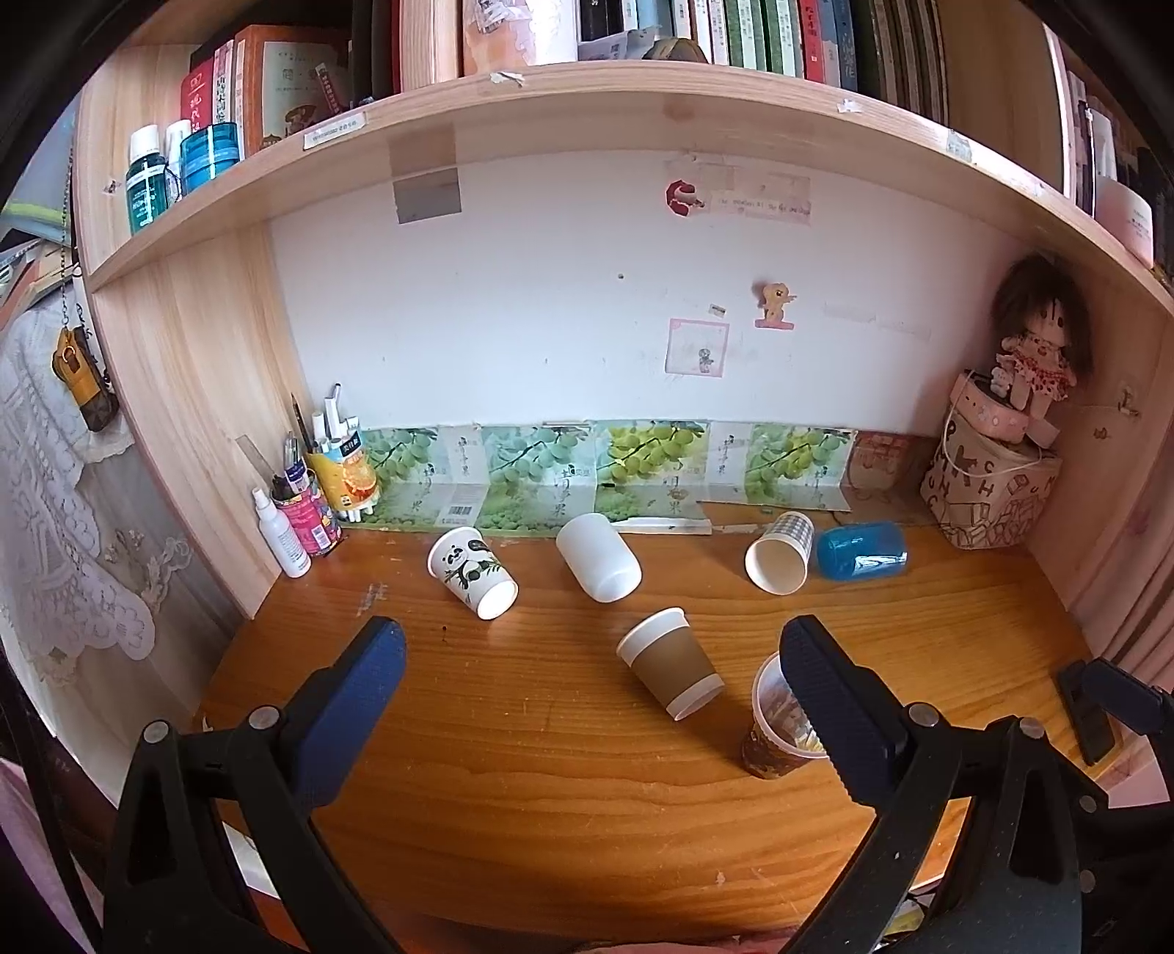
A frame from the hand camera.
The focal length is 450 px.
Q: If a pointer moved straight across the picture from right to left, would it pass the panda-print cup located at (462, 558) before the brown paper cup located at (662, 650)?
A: no
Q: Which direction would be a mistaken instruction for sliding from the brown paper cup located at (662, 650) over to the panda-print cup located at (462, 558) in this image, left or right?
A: right
